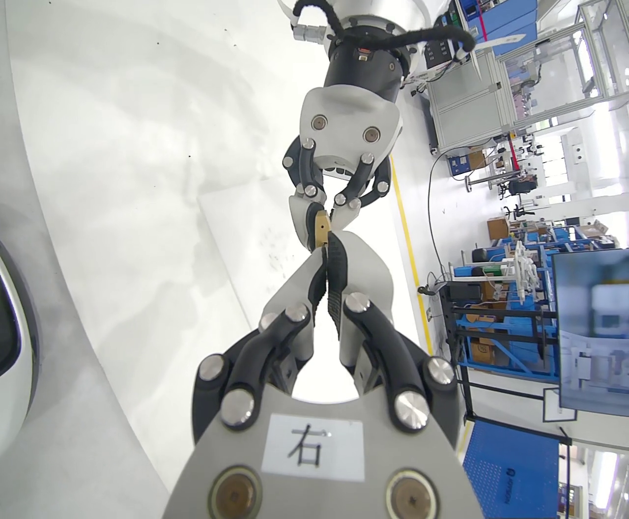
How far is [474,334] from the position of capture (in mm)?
2272

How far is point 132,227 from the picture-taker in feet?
0.766

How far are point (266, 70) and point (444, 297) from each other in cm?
245.6

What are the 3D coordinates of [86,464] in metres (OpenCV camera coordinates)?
(-0.219, 0.203, 0.187)

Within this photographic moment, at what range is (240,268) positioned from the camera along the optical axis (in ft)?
1.012

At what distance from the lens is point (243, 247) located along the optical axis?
1.032 feet

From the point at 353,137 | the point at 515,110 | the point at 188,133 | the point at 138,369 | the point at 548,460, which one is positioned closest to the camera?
the point at 353,137

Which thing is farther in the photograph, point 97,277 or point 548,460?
point 548,460

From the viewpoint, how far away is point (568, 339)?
1.699 metres

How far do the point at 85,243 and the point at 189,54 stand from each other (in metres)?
0.261

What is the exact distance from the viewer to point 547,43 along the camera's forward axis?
219.9 centimetres

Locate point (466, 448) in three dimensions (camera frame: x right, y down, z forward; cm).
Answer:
(161.9, 216.2, 238.4)

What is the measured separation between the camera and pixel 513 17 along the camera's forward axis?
4.802 meters

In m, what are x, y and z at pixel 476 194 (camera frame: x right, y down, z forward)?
(3.239, -1.117, 4.676)

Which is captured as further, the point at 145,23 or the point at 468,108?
the point at 468,108

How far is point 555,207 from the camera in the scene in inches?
212.12

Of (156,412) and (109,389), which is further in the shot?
(156,412)

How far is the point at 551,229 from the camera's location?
5.196 meters

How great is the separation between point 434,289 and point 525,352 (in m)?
1.187

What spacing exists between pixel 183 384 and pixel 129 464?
3.52 inches

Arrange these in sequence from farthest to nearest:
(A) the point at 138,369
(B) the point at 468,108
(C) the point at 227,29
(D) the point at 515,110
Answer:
(B) the point at 468,108 > (D) the point at 515,110 > (C) the point at 227,29 > (A) the point at 138,369

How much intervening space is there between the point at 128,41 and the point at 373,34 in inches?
11.02

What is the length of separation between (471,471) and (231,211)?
11.048 ft
